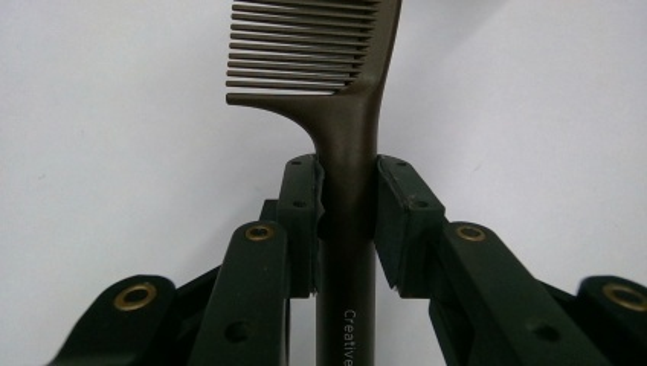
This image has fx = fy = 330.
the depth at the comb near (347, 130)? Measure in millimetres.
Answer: 95 mm
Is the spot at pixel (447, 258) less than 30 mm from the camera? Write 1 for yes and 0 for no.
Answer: 0
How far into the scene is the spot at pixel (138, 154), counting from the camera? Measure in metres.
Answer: 0.173 m
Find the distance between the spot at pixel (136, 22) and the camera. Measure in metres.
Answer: 0.207 m
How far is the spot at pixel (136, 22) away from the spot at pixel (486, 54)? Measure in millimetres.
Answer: 216 mm
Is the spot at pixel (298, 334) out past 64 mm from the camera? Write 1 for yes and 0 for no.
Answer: 1
